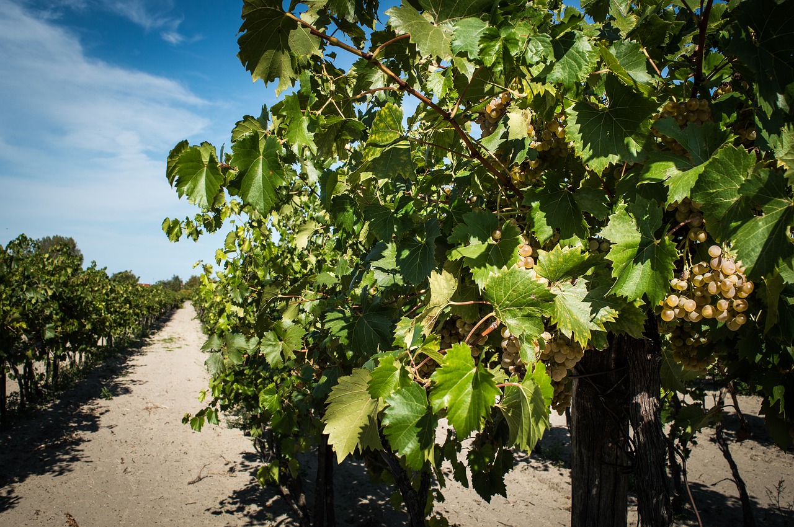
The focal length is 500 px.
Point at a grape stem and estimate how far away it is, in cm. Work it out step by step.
Pixel: (417, 96)
Opposite edges: (286, 13), (522, 193)
Span in the image = √((522 - 286)² + (193 - 13)²) = 297 px
True span ≈ 37.3 cm
Depth = focal length × true span / span in the image = 500 × 37.3 / 297 = 62.8 cm
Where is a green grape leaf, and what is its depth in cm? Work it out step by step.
Pixel: (639, 252)
Opposite edges: (631, 203), (652, 304)
Span in the image = √((652 - 631)² + (304 - 203)²) = 103 px
True span ≈ 12.1 cm
Depth = focal length × true span / span in the image = 500 × 12.1 / 103 = 58.7 cm
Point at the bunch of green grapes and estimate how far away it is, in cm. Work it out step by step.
Pixel: (711, 292)
Opposite edges: (661, 309), (749, 280)
Span in the image = √((749 - 661)² + (309 - 280)²) = 93 px
True span ≈ 11.1 cm
Depth = focal length × true span / span in the image = 500 × 11.1 / 93 = 59.7 cm
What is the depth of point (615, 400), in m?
0.860
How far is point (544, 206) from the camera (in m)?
0.663
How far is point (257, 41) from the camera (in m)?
0.653
